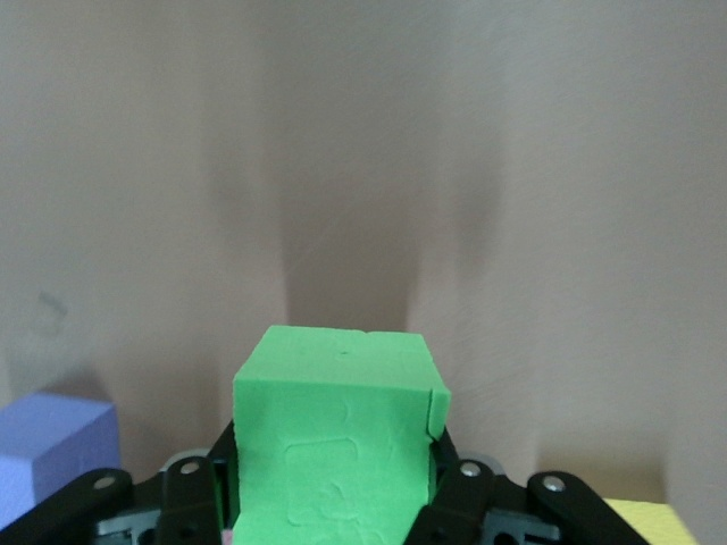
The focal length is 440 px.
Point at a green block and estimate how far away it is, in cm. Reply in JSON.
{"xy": [342, 409], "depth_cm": 12.2}
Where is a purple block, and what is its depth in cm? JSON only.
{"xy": [57, 437], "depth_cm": 23.4}
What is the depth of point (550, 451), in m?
0.232
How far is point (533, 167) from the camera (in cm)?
20.5
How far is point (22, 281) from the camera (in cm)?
26.3
